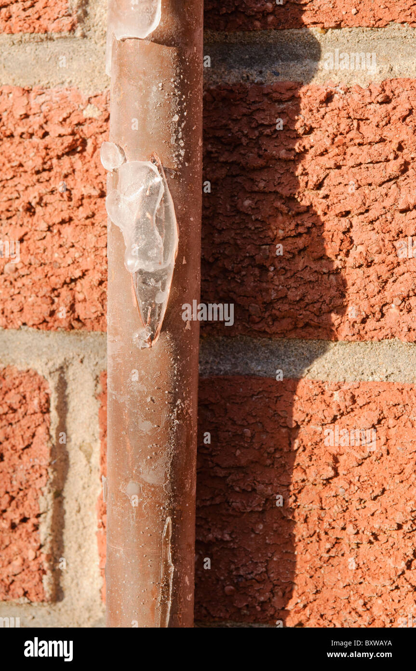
| nearest to cam (the red brick located at (102, 473)|the clear ice formation located at (144, 235)) | The clear ice formation |
| the clear ice formation located at (144, 235) maximum length | 50 millimeters |
